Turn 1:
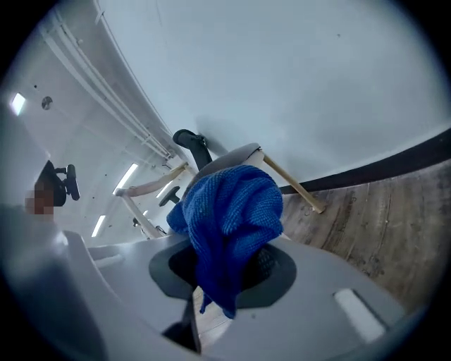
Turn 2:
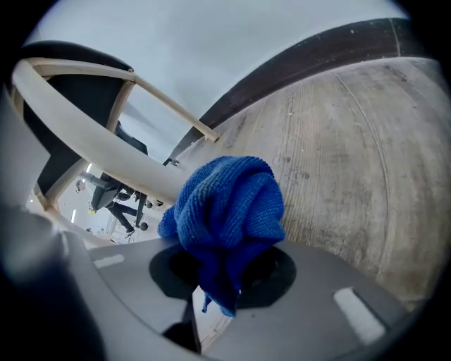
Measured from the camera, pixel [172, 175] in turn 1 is 21 in away.
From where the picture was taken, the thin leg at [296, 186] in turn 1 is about 15 in away.
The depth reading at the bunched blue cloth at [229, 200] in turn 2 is 3 in.
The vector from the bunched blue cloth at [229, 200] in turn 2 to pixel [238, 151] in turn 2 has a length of 7 in.
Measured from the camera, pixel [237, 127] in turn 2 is 12 in away.
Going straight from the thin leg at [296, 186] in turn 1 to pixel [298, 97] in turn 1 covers 12 in.
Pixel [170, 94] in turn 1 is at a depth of 28 in.
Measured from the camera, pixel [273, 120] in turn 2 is 7 in away.
